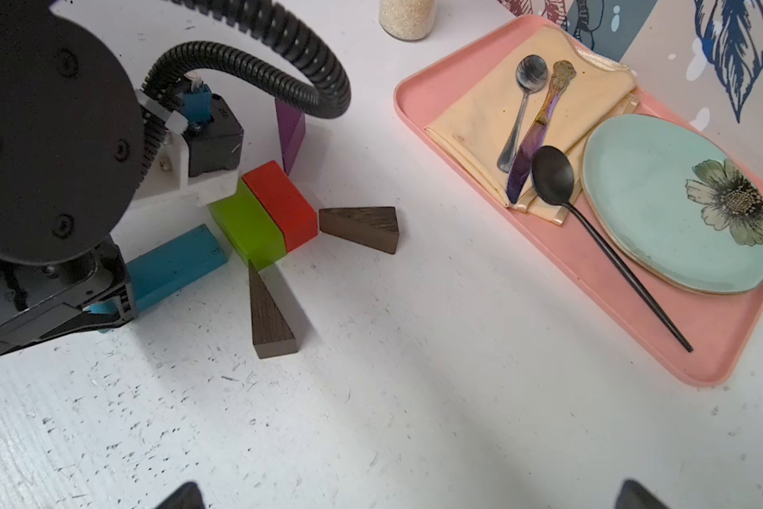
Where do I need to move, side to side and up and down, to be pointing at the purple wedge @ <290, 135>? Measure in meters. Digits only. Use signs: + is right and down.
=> [-0.104, -0.027]
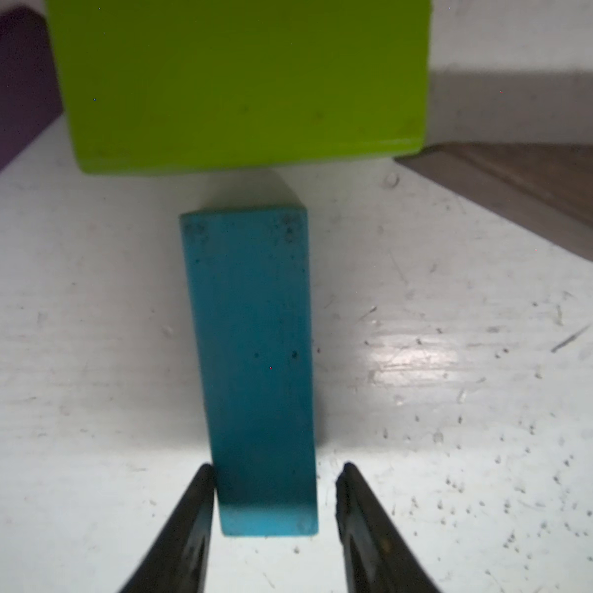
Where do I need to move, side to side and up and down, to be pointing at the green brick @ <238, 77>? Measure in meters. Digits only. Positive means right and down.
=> [-0.006, -0.092]
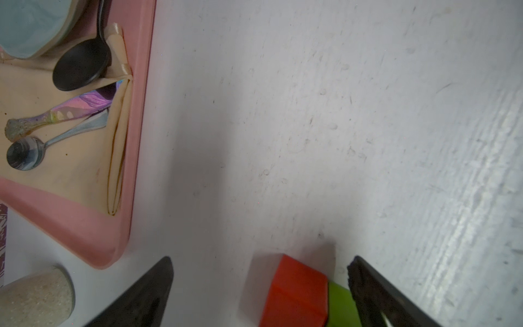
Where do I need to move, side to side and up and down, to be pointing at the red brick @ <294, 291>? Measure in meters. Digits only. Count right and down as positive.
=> [0.017, 0.011]
